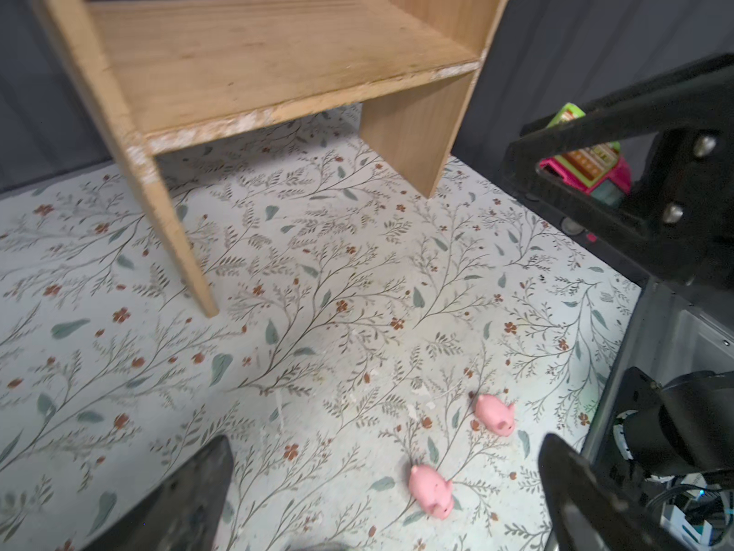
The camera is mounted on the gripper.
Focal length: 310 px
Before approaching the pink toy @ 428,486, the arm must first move 4.3 cm to the right and 20.4 cm down.
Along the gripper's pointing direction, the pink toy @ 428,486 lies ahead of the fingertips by 11.2 cm.
